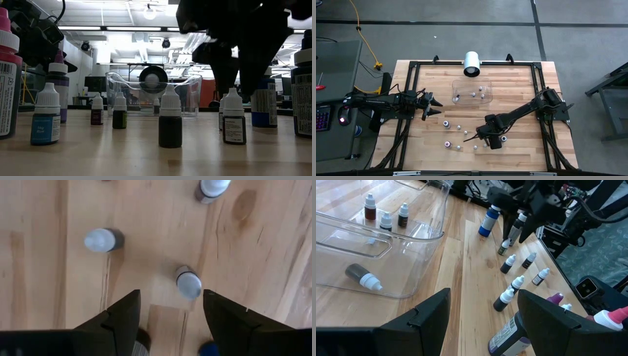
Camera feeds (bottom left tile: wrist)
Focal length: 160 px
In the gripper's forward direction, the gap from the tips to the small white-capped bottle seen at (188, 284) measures 0.3in.
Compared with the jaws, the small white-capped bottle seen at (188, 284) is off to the right.
